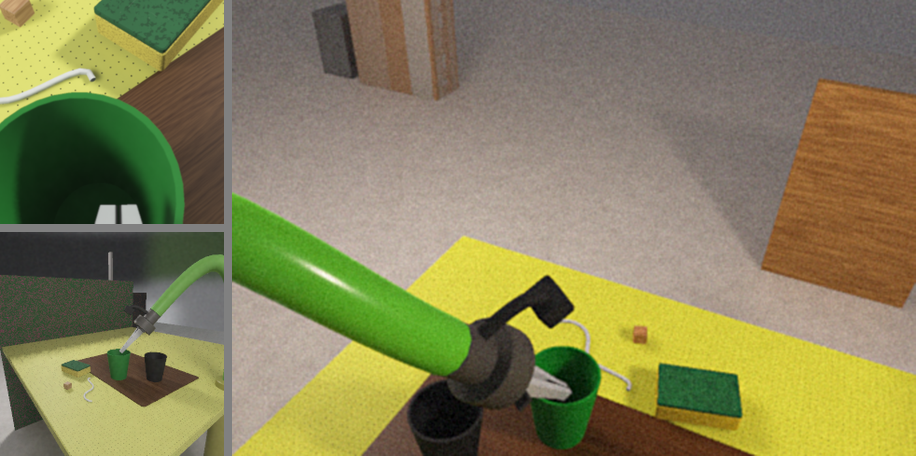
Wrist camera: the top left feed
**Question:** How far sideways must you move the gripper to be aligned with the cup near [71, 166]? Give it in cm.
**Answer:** From here, 2.7 cm left.

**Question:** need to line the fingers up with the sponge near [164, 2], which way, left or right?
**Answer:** Looks like right.

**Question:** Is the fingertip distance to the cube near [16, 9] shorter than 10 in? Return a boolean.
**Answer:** true

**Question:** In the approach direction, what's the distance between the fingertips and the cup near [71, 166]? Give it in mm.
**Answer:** Roughly 70 mm ahead of the tips.

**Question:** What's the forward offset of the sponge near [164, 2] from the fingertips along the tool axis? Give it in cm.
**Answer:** Still 15.3 cm.

